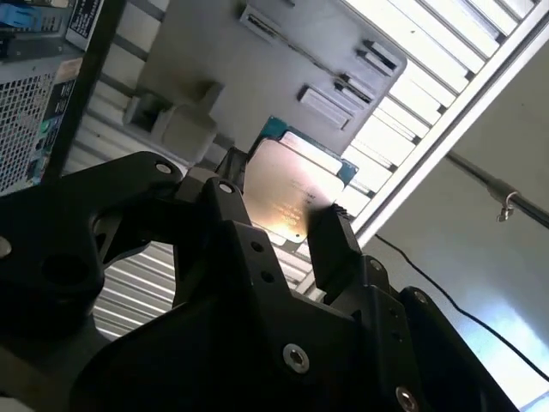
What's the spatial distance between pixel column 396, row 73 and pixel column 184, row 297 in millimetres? About 300 millimetres.
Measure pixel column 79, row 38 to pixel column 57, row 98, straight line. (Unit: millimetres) Around 56 millimetres.
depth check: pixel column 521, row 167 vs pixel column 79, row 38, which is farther The more distant is pixel column 521, row 167.
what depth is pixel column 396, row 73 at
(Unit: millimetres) 314 millimetres.
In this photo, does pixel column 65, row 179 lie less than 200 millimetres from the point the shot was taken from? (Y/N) Y
